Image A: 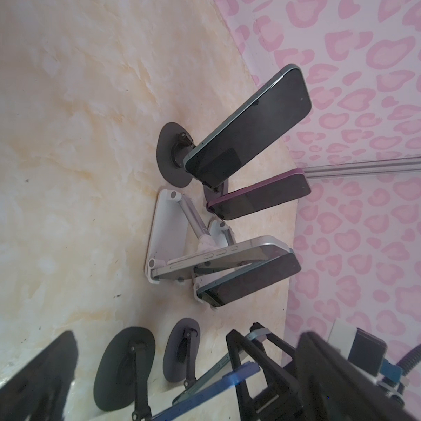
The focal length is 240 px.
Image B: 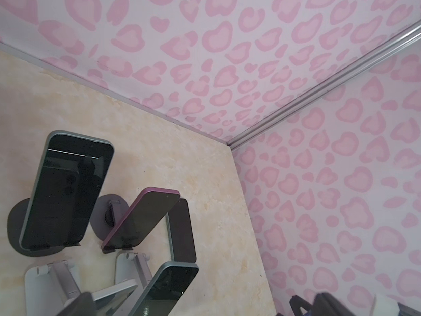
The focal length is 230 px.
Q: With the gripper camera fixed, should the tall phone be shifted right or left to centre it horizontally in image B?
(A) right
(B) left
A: A
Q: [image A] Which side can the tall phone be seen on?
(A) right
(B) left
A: A
